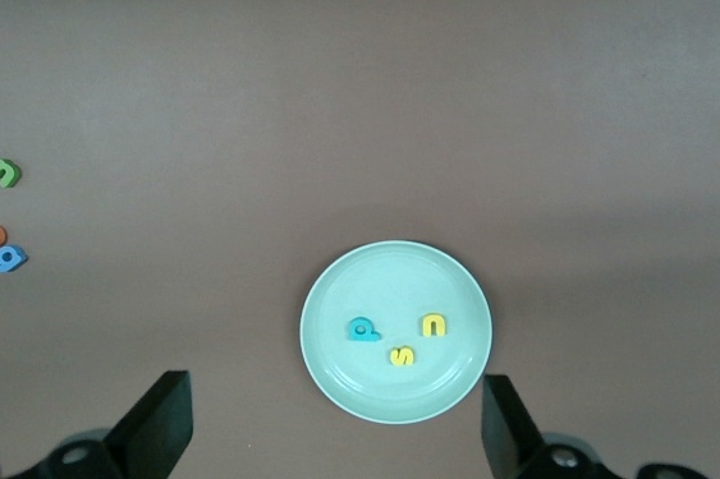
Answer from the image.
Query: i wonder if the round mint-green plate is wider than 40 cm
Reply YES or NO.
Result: NO
